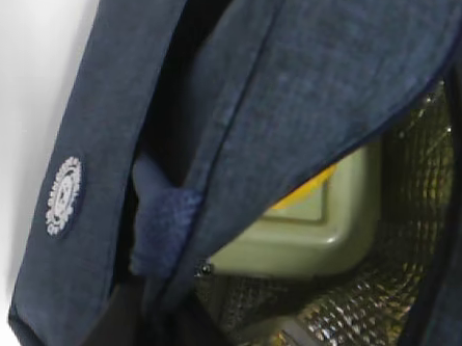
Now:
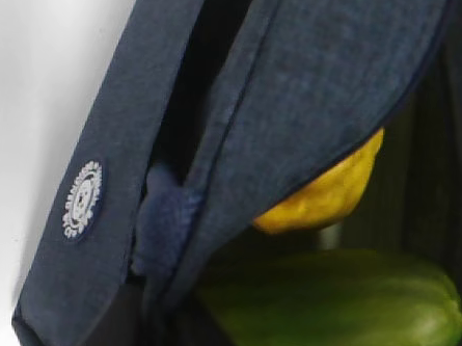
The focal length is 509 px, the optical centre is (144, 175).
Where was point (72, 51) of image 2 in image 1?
[41, 53]
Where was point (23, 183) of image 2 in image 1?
[6, 185]
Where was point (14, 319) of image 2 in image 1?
[10, 318]
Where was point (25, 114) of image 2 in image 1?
[1, 119]
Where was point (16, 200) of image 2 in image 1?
[0, 202]
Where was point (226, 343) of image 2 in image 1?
on the gripper
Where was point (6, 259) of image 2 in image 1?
out of view
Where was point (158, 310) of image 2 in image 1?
on the gripper
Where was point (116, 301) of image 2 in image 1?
on the gripper
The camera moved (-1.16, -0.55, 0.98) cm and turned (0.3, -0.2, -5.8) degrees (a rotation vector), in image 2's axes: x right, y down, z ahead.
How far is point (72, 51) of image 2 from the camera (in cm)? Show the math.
In image 1: (41, 53)
Lens distortion: small
Corrected for the turn = (41, 53) rotated by (-0.3, 0.2, 5.8) degrees = (56, 46)
Disparity in x = 56 - 72 = -16 px
Pixels from centre = 56 - 144 = -88 px
Depth = (focal length · move right - pixels from centre · move ahead) / disparity = (509 · (-1.16) - (-88) · 0.98) / (-16) = (-590.44 - (-86.24)) / (-16) = -504.2 / (-16) = 31.5 cm
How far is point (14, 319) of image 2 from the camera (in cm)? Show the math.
In image 1: (10, 318)
Lens distortion: small
Corrected for the turn = (10, 318) rotated by (-0.3, 0.2, 5.8) degrees = (-2, 307)
Disparity in x = -2 - 14 = -16 px
Pixels from centre = -2 - 144 = -146 px
Depth = (focal length · move right - pixels from centre · move ahead) / disparity = (509 · (-1.16) - (-146) · 0.98) / (-16) = (-590.44 - (-143.08)) / (-16) = -447.36 / (-16) = 28.0 cm
